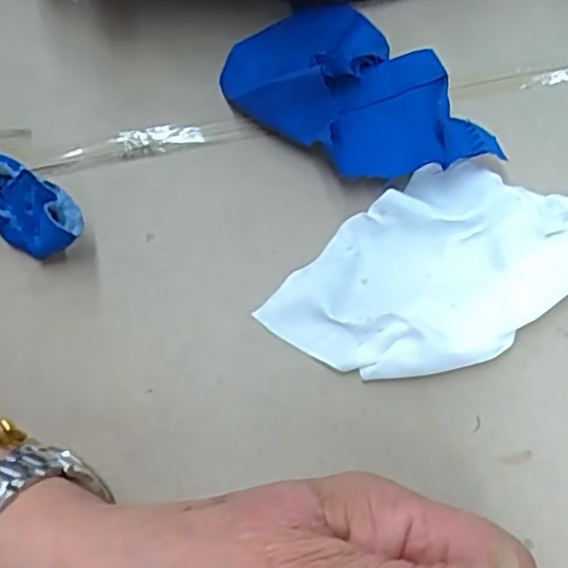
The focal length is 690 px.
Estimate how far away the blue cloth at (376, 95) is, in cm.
30.5
